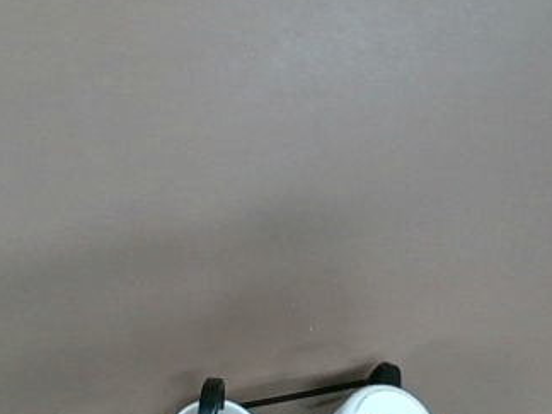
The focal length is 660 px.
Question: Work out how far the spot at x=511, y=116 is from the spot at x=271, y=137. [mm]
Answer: That's roughly 227 millimeters.

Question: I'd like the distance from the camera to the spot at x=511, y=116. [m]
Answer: 0.622 meters, roughly.

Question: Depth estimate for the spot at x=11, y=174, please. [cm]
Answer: Roughly 63.9 centimeters.

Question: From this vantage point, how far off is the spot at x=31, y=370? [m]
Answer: Somewhere near 0.663 meters.

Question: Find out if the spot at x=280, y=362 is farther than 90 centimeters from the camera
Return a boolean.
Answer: False

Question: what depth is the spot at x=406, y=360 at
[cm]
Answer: The camera is 65.5 centimeters from the spot at x=406, y=360.

